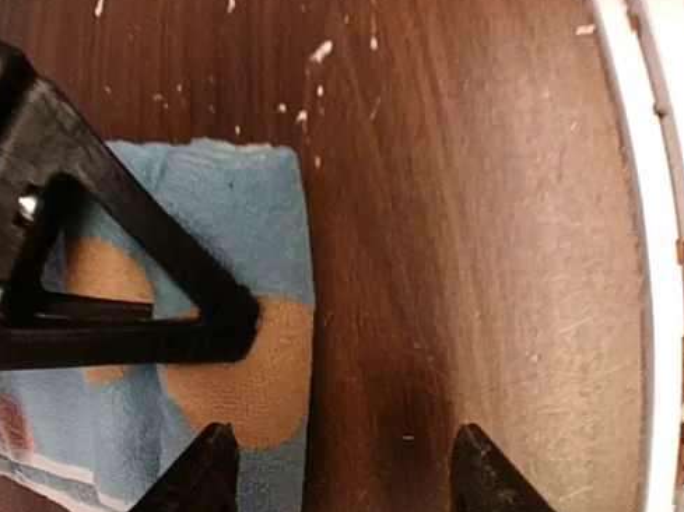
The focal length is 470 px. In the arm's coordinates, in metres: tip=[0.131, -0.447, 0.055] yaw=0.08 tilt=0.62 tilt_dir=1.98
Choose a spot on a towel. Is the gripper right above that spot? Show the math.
Towel: at (87, 437)
Where the gripper would land: (371, 405)
Offset right in the image ≈ -0.095 m
Offset up in the image ≈ -0.019 m
Image right, in the arm's axes = (cos(yaw), sin(yaw)) = (cos(0.08), sin(0.08)) = (0.997, 0.080)
Image up, in the arm's axes = (-sin(yaw), cos(yaw)) = (-0.080, 0.997)
Move = offset right * image right + offset up * image up = -0.095 * (0.997, 0.080) + (-0.019) * (-0.080, 0.997) = (-0.093, -0.027) m
Target = tip + move = (0.131, -0.447) + (-0.093, -0.027) = (0.038, -0.474) m
Length of the move = sqrt((-0.093)^2 + (-0.027)^2) = 0.097 m
Lined up (within 0.02 m)? 0.097 >= 0.02, so no
